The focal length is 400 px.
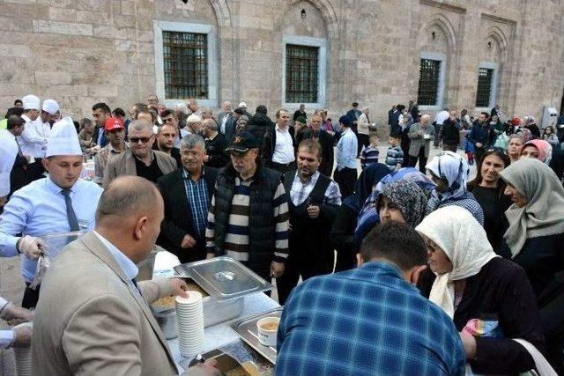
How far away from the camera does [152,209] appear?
1.49m

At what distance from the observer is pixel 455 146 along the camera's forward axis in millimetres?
10523

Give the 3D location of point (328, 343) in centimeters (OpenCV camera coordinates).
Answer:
(15, 50, 130)

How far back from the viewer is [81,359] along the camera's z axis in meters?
1.14

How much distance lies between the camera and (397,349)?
1.24 meters

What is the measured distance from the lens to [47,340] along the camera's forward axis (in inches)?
48.8

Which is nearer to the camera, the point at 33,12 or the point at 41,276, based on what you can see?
the point at 41,276

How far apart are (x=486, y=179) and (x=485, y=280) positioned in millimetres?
2291

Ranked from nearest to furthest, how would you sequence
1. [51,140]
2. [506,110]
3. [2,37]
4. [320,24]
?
[51,140]
[2,37]
[320,24]
[506,110]

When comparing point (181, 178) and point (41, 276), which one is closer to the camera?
point (41, 276)

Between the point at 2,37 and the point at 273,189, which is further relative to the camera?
the point at 2,37

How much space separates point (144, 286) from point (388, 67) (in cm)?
1570

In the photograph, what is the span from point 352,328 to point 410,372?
0.21m

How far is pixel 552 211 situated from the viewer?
9.29ft

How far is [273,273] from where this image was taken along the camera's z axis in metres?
3.38

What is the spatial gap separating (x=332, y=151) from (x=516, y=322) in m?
6.20

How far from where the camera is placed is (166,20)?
1168 cm

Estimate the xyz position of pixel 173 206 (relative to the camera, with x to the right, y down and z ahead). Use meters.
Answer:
(-0.96, 0.16, 3.56)

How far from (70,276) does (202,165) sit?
248 centimetres

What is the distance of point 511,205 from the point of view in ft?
11.1

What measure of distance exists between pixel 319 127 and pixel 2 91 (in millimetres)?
7458

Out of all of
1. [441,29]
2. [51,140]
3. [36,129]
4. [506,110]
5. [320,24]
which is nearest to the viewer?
[51,140]

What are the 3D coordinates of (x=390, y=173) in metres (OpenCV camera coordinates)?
(0.99, -0.14, 3.67)
